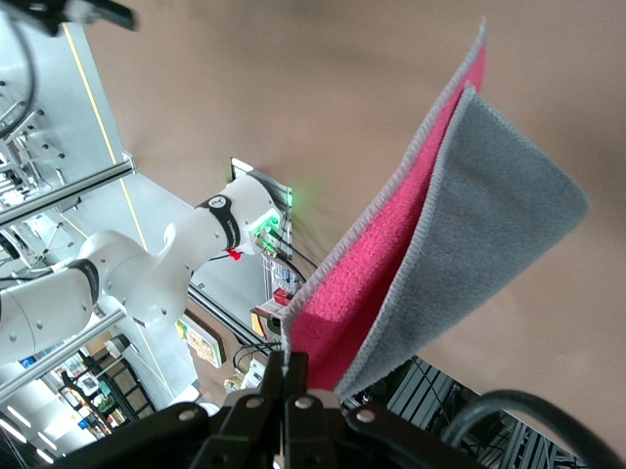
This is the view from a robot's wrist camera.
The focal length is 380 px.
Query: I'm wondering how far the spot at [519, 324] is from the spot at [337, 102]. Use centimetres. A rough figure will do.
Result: 49 centimetres
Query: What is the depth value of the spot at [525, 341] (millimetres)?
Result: 642 millimetres
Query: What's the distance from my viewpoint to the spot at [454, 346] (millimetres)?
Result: 759 millimetres
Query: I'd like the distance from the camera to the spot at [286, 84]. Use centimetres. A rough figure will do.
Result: 69 centimetres
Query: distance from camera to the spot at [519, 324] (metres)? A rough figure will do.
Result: 0.63 metres
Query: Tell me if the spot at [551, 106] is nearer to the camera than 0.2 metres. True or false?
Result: false
